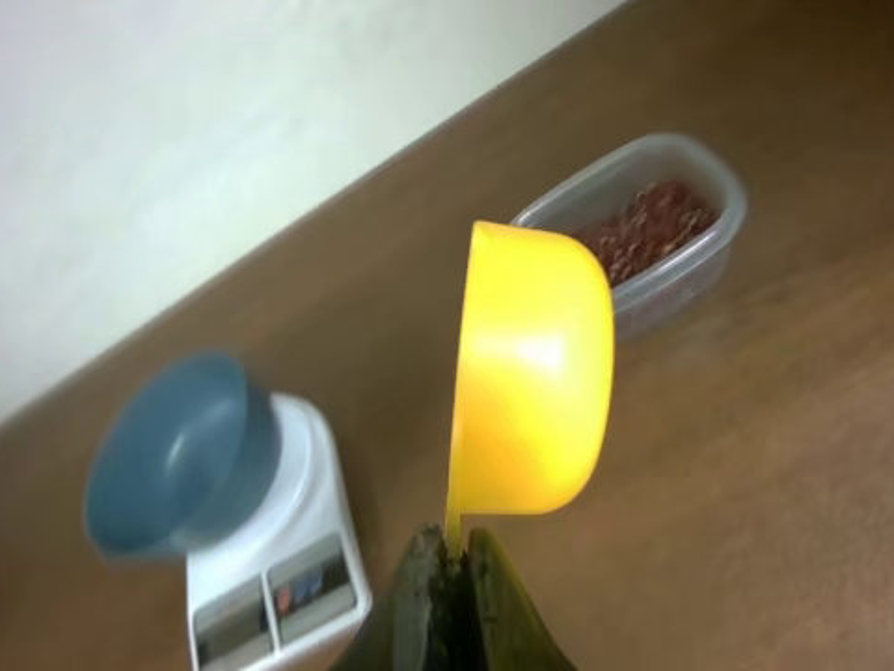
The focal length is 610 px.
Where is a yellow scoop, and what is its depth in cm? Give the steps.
Location: (535, 332)
Edges: (457, 386), (607, 400)
Span in pixels = √((607 − 457)² + (400 − 386)²) = 151 px
Actual span ≈ 2.7 cm
Depth = focal length × actual span ÷ span in pixels = 610 × 2.7 ÷ 151 = 10.9 cm
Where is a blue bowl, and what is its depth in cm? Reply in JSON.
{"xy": [183, 468], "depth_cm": 53.2}
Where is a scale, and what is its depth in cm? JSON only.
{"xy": [278, 597], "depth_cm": 44.4}
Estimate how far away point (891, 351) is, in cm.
36.1
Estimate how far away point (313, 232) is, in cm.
71.3
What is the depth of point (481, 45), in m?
0.66
